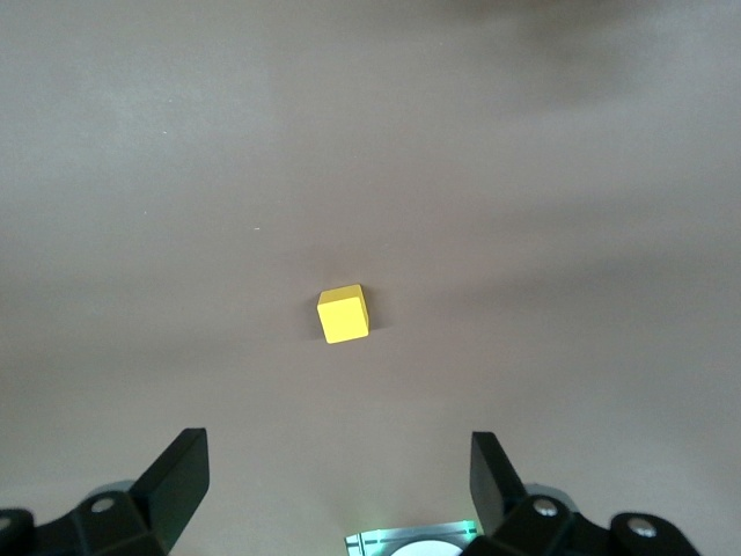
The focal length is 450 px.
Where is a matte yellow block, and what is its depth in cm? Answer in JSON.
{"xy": [343, 313], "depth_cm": 50.6}
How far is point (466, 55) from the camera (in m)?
0.475
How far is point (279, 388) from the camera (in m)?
0.595
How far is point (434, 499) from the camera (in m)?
0.655
